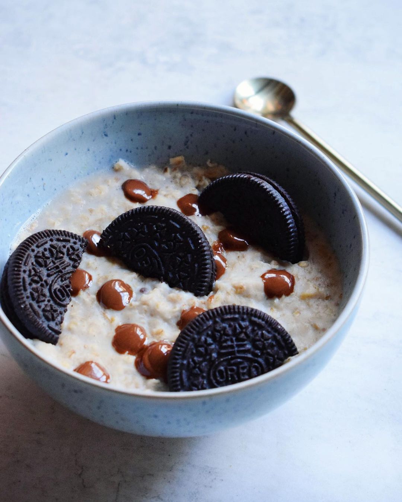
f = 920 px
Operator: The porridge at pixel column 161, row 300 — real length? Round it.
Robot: The actual length of the porridge at pixel column 161, row 300 is close to 5 inches.
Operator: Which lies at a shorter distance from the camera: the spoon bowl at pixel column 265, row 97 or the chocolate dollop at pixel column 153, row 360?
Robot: Comparing how far the spoon bowl at pixel column 265, row 97 and the chocolate dollop at pixel column 153, row 360 are from the camera, the nearer is the chocolate dollop.
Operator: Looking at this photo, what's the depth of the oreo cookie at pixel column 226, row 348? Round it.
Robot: Measured from the camera, the oreo cookie at pixel column 226, row 348 is 12 inches away.
